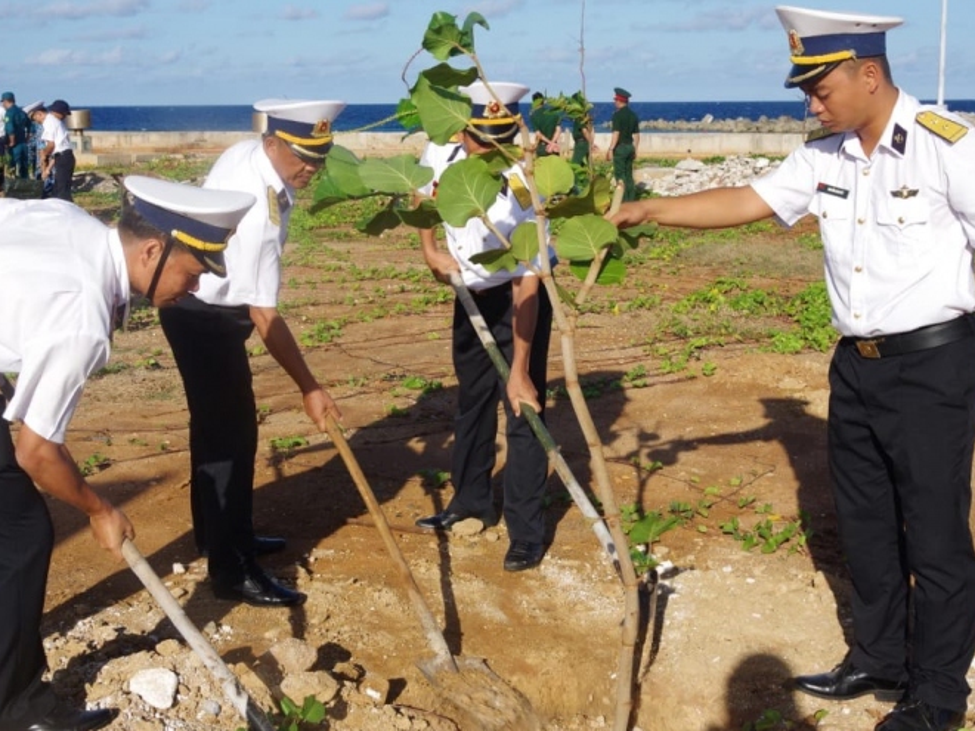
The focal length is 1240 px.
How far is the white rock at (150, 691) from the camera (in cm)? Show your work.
Edge pixels: (128, 684), (178, 684)
Physical size ≈ 14.8 cm
Apparent size = 178 − 128 = 50 px
Depth = focal length × physical size ÷ apparent size = 1240 × 14.8 ÷ 50 = 367.0 cm
